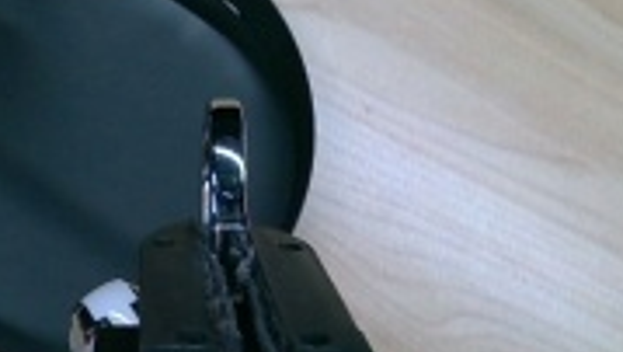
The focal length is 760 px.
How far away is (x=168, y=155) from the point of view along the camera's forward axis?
270 millimetres

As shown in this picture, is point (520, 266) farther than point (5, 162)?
Yes

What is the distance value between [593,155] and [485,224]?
48 millimetres

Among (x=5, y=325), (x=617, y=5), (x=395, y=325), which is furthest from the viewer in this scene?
(x=617, y=5)

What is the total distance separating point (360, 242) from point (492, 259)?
48 mm

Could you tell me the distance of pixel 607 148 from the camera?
0.997ft

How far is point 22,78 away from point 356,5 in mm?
126

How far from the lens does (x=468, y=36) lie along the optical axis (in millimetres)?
304

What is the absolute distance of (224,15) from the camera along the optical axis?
0.931 feet

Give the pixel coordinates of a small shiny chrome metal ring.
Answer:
(224,172)

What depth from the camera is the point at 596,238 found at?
295 mm

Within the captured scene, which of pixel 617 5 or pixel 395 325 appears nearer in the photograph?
pixel 395 325

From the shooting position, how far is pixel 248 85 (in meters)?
0.282

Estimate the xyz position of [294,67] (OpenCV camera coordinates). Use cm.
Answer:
(-0.7, -3.5, 26.1)

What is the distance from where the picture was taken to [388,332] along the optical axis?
0.892ft

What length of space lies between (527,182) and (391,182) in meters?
0.049

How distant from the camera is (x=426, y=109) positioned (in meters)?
0.294

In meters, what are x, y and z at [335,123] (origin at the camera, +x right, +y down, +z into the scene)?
(0.007, -0.018, 0.286)
